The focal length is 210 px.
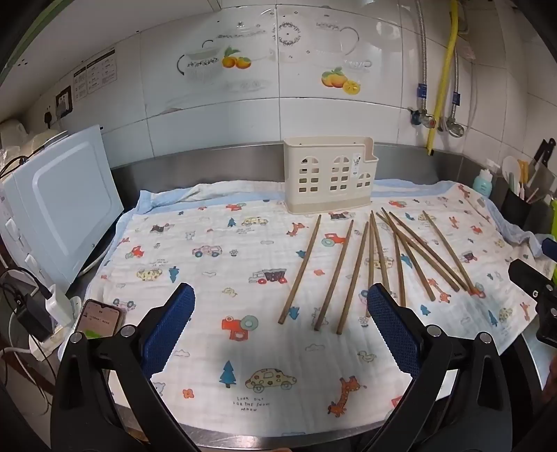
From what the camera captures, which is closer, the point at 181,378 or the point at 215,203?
the point at 181,378

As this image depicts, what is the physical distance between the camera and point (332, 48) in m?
0.364

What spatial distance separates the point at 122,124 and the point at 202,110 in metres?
0.234

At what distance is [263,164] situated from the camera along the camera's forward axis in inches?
19.49

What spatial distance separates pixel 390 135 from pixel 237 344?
1.952 feet

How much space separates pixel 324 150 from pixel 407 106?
1.148 ft

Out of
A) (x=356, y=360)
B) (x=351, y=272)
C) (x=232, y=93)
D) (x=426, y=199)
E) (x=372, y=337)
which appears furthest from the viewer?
(x=426, y=199)

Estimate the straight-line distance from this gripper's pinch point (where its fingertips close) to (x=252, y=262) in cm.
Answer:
20.0

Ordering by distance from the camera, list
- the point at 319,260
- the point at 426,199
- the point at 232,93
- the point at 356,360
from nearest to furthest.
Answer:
the point at 356,360
the point at 319,260
the point at 232,93
the point at 426,199

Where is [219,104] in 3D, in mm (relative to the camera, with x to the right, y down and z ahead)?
(-142, -277, 425)

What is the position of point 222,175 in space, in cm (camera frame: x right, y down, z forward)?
(-14.1, -12.0, 50.0)

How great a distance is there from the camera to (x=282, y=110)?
450 millimetres

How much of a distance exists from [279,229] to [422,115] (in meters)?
0.491

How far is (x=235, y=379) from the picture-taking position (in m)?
0.180

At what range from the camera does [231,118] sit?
448 millimetres

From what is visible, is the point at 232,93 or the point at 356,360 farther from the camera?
the point at 232,93

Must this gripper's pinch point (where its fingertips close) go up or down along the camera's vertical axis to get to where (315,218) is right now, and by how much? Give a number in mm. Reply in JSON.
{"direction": "up", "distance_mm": 48}

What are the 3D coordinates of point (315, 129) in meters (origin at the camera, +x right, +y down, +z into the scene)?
(0.084, -0.233, 0.484)

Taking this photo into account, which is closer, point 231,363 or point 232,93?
point 231,363

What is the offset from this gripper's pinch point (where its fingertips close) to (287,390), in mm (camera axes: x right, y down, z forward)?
(7, 133, 39)

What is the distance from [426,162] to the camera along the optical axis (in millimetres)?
526

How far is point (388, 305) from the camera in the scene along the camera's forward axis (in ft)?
0.278

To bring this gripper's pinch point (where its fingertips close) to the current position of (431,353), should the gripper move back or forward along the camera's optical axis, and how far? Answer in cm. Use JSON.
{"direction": "back", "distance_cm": 8.0}

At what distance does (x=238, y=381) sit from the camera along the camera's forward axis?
6.98 inches

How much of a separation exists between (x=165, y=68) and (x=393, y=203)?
2.081 feet

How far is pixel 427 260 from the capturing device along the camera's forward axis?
0.305 metres

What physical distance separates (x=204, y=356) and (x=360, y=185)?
41.1 centimetres
